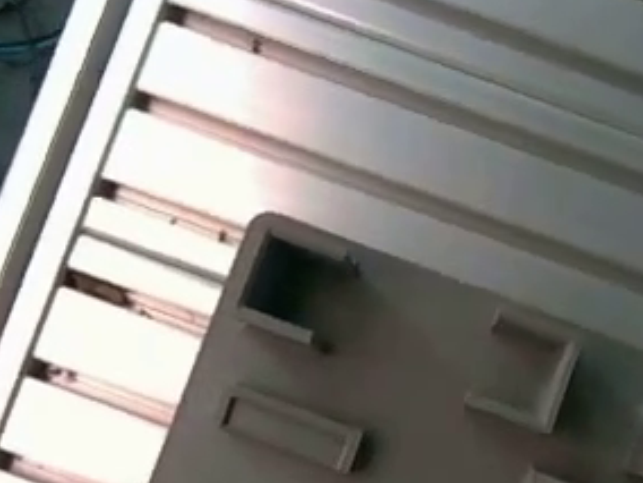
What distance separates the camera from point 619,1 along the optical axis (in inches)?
15.13

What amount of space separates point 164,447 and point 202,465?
0.059ft

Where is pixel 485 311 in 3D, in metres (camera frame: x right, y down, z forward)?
(0.067, 0.028, 0.360)

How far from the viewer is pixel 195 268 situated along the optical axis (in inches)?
15.27

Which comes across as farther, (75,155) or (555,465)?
(75,155)

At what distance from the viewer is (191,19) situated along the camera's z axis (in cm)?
41.1

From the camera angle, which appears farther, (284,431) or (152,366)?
(152,366)

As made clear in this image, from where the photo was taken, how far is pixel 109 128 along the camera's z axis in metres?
0.401

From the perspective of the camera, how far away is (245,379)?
14.42 inches

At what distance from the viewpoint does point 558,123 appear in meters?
0.378

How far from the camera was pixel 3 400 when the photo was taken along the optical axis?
0.385 meters

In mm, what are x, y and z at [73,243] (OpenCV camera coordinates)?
(-102, 3, 397)

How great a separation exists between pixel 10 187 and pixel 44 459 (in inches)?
4.47

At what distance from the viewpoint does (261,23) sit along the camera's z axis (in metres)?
0.403

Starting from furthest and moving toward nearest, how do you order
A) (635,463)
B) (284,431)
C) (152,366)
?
(152,366) > (284,431) > (635,463)

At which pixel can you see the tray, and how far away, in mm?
[422,475], 351 mm

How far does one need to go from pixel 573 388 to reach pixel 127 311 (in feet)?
0.612

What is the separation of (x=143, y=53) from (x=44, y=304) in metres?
0.113
